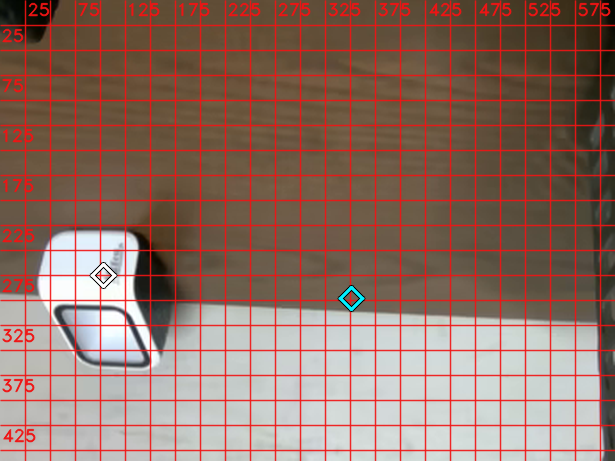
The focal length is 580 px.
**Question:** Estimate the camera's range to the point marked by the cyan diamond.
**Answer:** 59.4 cm

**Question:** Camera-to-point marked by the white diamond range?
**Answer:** 49.1 cm

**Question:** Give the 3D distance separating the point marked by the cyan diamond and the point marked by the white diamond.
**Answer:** 24.2 cm

